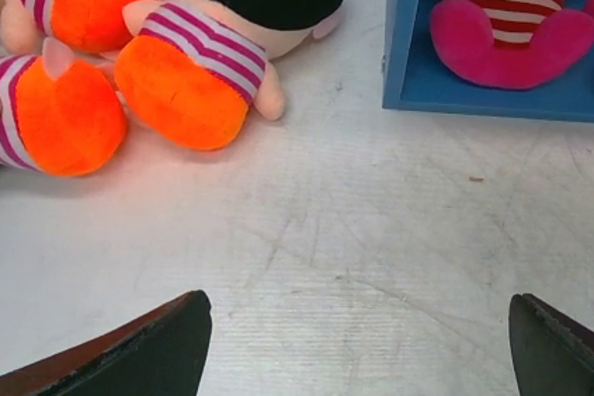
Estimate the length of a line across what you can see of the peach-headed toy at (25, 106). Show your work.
Real size ≈ 6.7 cm
Edge pixels: (17, 167), (33, 55)
Size in the image = sqrt((33 - 17)^2 + (167 - 55)^2) = 113 px
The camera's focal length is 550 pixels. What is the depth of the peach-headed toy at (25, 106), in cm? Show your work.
Distance from the camera = focal length * real size / size in the image = 550 * 6.7 / 113 = 32.6 cm
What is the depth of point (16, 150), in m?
0.32
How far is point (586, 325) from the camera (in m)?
0.38
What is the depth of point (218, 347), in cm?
35.7
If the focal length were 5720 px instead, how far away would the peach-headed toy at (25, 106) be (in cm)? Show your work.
Distance from the camera = focal length * real size / size in the image = 5720 * 6.7 / 113 = 339.2 cm
